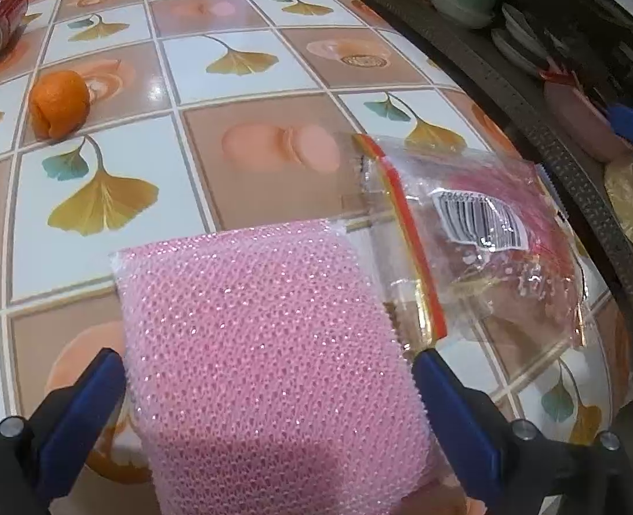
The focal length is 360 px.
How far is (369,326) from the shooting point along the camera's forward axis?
0.382 feet

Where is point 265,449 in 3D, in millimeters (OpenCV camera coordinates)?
(-12, 52, 86)

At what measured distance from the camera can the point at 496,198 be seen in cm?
15.2

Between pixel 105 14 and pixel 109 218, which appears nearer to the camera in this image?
pixel 109 218

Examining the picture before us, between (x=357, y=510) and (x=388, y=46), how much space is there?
12.63 inches

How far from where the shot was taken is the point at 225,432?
0.085 metres

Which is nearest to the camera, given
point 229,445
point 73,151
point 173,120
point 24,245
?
point 229,445

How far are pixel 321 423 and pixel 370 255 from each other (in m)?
0.080

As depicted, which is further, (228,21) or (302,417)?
(228,21)

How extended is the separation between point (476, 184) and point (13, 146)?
24.6cm

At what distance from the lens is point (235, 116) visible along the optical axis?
181 millimetres

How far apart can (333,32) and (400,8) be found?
2.180 feet

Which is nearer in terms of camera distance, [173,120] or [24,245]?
[24,245]

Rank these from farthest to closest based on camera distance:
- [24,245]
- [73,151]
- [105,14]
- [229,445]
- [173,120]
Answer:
[105,14] > [173,120] > [73,151] > [24,245] > [229,445]

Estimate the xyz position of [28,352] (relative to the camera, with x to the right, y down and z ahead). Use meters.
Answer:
(-0.106, 0.037, 0.098)

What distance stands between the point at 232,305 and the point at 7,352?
94 millimetres

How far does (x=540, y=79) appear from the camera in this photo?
2.039ft

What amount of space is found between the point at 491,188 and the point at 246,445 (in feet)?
0.498

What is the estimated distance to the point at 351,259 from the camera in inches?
5.23

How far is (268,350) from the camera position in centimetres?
10.1

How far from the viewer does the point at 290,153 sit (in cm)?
17.6

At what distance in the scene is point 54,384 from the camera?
0.315 ft

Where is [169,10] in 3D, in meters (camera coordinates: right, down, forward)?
(-0.120, -0.219, 0.239)
